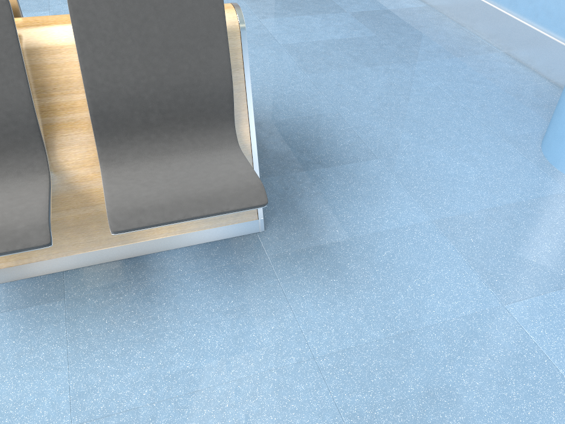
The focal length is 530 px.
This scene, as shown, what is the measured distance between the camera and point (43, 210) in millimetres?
1598

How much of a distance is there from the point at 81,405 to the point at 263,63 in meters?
2.46

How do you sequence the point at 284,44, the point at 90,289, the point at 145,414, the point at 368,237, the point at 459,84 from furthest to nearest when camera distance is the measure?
1. the point at 284,44
2. the point at 459,84
3. the point at 368,237
4. the point at 90,289
5. the point at 145,414

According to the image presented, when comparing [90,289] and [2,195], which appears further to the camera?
[90,289]

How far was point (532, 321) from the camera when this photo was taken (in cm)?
187

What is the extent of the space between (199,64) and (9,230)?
0.80 meters

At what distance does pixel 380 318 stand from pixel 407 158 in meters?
1.05

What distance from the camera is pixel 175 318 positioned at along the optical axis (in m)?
1.82

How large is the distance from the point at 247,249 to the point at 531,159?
157 centimetres

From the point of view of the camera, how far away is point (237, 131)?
79.5 inches

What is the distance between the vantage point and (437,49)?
374 cm

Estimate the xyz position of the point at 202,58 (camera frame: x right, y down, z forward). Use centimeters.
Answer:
(-27, -52, 183)

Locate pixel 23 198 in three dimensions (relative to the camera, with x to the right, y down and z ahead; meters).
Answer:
(-0.80, -0.04, 1.66)

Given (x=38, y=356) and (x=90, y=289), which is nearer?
(x=38, y=356)

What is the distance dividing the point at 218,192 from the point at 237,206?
0.25 feet

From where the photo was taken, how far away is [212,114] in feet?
6.30

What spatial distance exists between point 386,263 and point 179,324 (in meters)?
0.81

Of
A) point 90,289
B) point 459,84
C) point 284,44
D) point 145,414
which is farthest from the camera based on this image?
point 284,44

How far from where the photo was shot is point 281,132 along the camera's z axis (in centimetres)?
278

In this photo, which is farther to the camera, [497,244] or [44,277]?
[497,244]

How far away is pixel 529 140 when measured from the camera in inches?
111

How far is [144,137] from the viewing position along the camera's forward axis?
188cm

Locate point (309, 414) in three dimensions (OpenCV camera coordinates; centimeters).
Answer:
(8, 59, 157)
